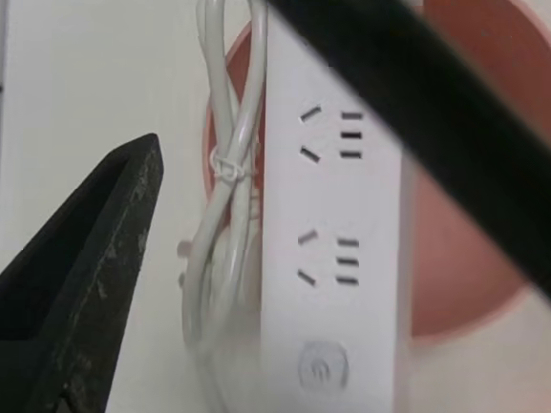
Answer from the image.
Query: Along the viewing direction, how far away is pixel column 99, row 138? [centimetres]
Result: Approximately 37.8 cm
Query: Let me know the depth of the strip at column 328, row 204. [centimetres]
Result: Approximately 20.9 cm
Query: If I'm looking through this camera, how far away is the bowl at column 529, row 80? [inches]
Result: Approximately 8.5 in
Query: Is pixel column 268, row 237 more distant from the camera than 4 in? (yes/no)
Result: Yes
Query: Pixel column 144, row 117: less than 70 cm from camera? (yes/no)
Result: Yes
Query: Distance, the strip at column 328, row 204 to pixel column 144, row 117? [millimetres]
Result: Approximately 188 mm
